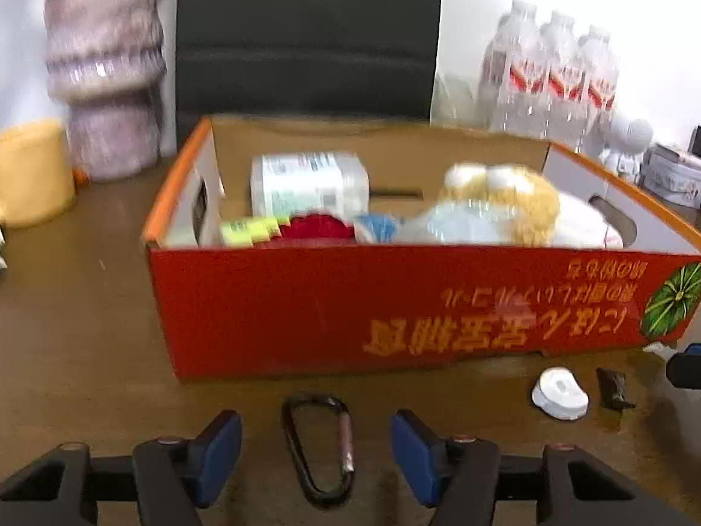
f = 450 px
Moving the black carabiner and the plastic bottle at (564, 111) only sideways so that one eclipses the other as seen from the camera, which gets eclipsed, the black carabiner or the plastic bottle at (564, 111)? the plastic bottle
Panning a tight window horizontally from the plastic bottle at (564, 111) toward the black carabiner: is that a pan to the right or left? left
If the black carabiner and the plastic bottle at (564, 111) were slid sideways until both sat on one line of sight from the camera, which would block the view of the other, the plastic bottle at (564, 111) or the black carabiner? the black carabiner
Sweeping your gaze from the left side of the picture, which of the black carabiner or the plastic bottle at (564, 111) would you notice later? the plastic bottle
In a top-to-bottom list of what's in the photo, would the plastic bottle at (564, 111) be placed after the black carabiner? no
